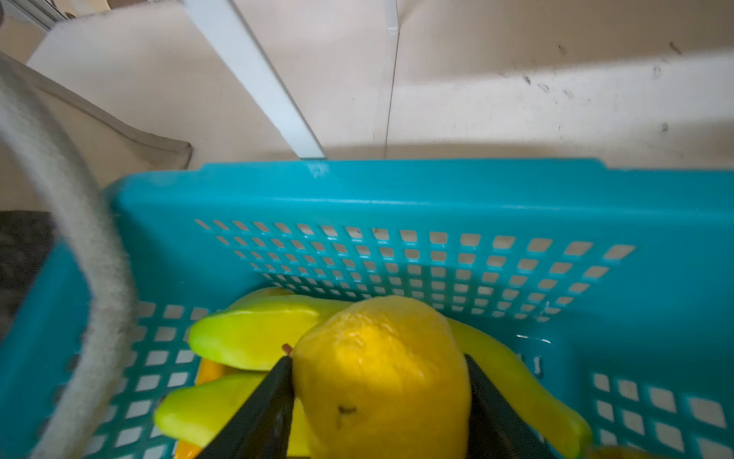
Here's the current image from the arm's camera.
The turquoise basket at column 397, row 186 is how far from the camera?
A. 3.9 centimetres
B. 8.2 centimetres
B
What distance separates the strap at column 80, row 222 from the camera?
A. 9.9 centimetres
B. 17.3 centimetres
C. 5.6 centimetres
A
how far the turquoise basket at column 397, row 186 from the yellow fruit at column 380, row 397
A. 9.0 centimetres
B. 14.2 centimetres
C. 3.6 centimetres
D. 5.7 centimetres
D
